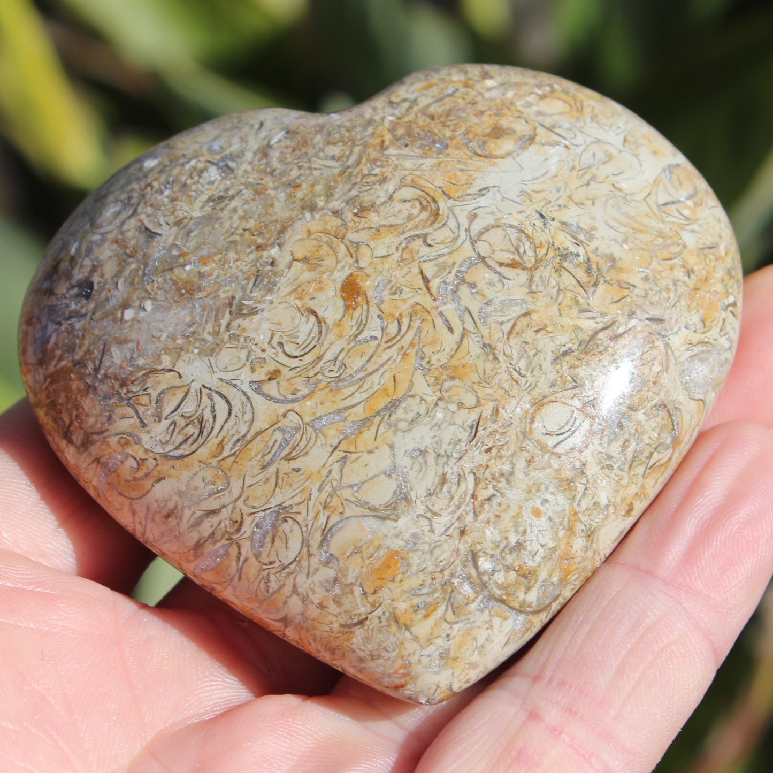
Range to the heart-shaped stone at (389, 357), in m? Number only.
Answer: 0.130
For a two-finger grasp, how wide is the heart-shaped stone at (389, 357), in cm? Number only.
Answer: 7.4
